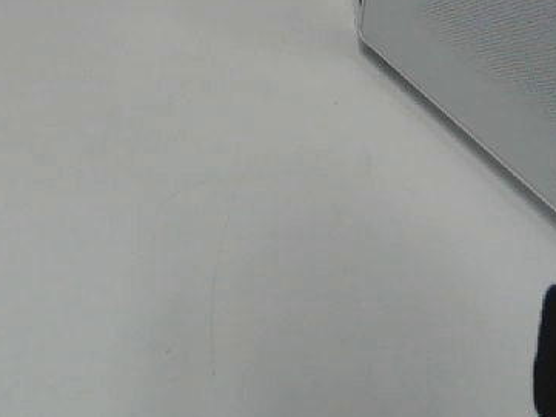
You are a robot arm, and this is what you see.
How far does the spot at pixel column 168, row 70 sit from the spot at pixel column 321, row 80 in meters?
about 0.108 metres

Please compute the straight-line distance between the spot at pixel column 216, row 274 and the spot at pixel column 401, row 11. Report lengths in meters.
about 0.211 metres

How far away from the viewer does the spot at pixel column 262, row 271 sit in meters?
about 0.426 metres

